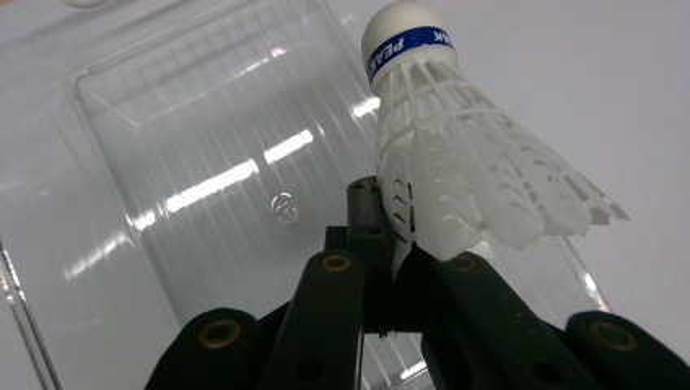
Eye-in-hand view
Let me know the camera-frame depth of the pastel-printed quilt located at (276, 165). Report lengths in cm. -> I can't see the pastel-printed quilt here.
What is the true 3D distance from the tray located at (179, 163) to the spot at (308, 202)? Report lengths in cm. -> ~7.1 cm.
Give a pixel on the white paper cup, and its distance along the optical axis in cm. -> This photo doesn't show any white paper cup.
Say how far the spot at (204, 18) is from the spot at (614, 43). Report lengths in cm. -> ~23.5 cm.
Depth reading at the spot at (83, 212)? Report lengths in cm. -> ~18.1 cm.
